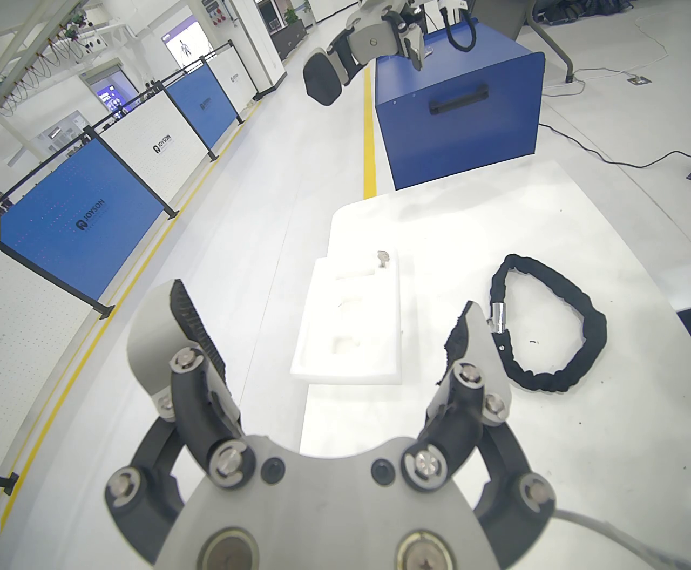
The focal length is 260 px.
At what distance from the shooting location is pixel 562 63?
1999 millimetres

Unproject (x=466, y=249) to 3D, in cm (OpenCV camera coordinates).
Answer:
(29.2, -8.7, 55.0)

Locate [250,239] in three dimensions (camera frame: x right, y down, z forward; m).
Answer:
(-0.670, -0.413, 2.142)

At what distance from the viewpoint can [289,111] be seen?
4014 millimetres

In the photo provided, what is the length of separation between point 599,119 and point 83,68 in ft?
23.285

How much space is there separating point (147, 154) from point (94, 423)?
2986mm

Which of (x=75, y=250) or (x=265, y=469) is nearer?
(x=265, y=469)

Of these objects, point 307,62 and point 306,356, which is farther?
point 306,356

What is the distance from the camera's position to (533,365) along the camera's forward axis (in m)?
0.373

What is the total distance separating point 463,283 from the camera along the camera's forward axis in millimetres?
503

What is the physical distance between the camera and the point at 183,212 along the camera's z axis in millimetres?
3156

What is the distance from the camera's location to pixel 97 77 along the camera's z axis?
4167 millimetres

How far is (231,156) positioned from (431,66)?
12.628 ft

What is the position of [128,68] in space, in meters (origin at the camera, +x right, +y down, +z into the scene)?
(-3.858, -4.206, 4.480)

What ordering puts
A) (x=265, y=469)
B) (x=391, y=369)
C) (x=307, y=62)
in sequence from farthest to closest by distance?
(x=391, y=369)
(x=307, y=62)
(x=265, y=469)

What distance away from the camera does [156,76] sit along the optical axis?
479.8 cm

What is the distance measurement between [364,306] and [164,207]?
11.690ft

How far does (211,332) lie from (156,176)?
2.634 m

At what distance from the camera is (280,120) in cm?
393.9

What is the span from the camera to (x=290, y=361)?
128.1cm

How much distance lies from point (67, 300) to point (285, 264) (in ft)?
6.559

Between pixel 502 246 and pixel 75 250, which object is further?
pixel 75 250

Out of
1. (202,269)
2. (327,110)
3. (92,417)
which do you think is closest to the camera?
(92,417)
